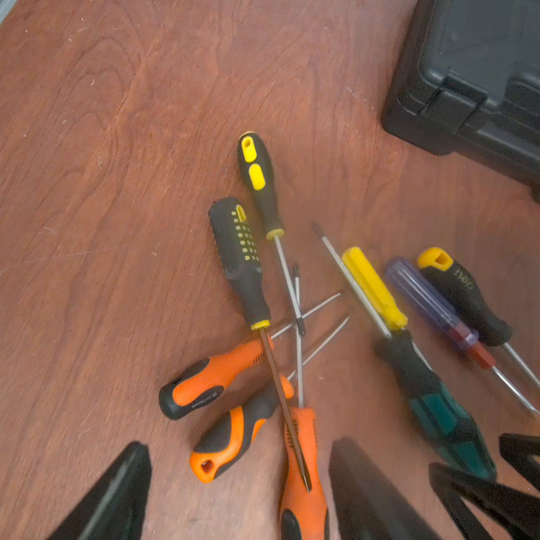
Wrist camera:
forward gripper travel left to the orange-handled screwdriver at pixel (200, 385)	8cm
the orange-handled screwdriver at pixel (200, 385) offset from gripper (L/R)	Left: 3cm
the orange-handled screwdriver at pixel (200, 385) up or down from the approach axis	Down
